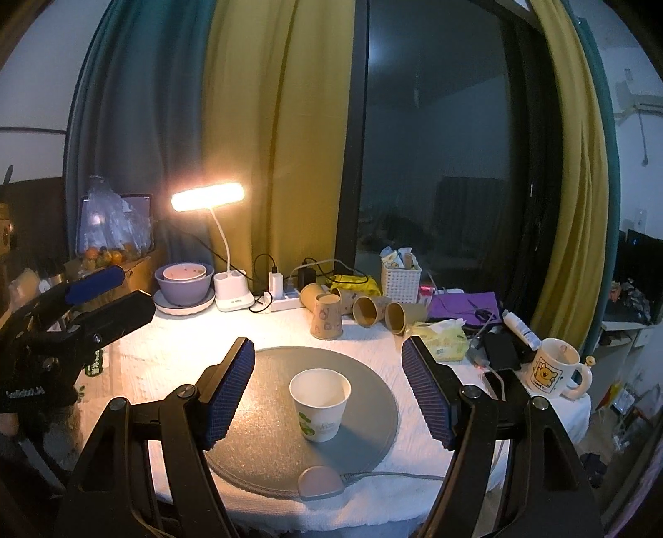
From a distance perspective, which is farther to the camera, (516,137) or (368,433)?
(516,137)

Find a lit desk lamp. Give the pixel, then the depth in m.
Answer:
(208, 196), 0.465 m

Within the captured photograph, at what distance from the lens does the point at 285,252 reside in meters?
0.678

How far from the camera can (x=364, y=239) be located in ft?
2.765

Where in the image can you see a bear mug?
(555, 367)

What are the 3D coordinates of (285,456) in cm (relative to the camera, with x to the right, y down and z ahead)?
(-5.6, 23.1, 25.0)

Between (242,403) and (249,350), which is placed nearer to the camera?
(249,350)

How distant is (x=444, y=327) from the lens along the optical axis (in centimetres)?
43.6

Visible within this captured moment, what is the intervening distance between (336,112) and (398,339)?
23.72 inches

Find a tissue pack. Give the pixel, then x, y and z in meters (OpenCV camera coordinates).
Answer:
(444,339), at (0.212, 0.130, 0.436)

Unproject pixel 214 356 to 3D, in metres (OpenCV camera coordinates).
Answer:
(-0.221, 0.164, 0.431)

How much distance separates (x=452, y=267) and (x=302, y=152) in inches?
29.67

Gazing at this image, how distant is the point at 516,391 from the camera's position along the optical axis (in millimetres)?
324

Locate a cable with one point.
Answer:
(394, 475)

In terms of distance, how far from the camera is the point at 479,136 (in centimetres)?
85.8

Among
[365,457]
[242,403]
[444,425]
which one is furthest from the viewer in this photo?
[242,403]

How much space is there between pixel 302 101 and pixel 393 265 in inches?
19.80

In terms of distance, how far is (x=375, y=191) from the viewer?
2.739 feet

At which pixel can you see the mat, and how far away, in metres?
[247,448], 0.254 metres

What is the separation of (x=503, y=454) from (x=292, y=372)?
0.371 meters

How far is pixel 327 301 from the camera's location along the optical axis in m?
0.520

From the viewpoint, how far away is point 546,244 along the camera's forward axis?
0.794 meters
